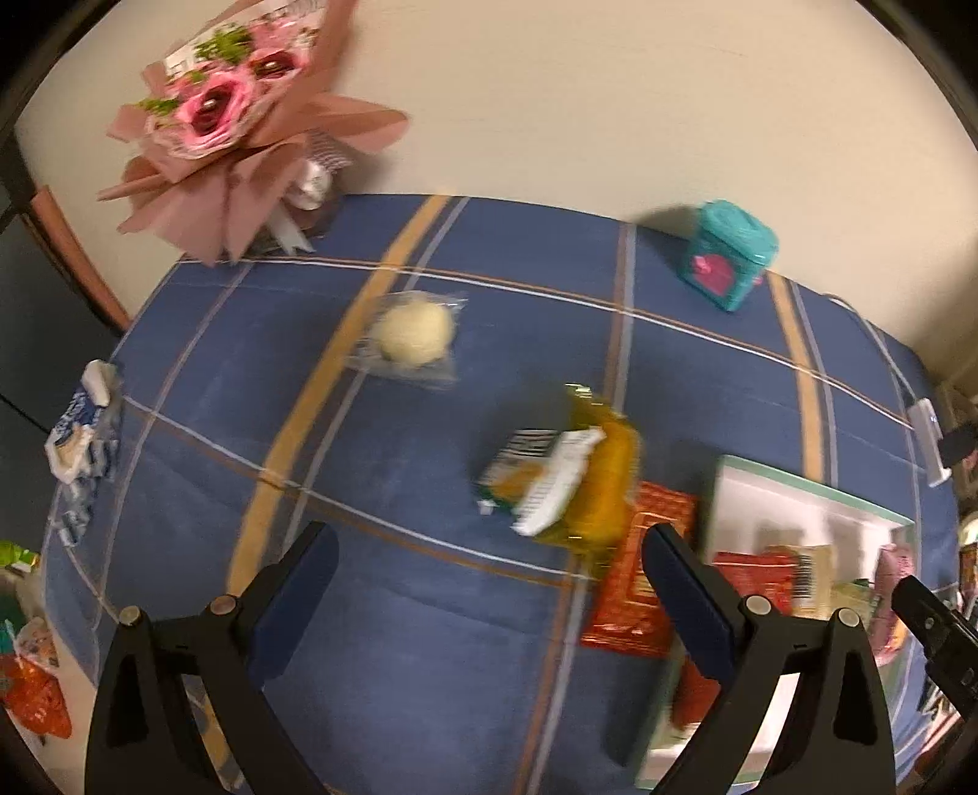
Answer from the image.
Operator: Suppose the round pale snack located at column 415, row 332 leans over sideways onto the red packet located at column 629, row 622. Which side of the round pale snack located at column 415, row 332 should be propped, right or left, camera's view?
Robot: right
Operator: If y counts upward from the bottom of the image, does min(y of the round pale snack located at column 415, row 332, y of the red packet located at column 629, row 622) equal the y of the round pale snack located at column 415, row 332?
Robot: no
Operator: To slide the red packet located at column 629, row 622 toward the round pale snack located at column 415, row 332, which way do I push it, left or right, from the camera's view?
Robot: left
